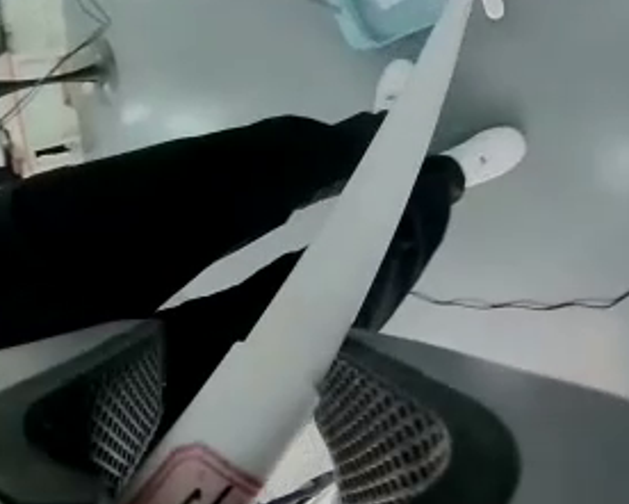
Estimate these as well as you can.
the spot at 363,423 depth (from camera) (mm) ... 99
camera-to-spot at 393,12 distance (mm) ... 718
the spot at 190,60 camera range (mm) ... 1180
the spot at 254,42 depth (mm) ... 976
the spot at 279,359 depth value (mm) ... 103
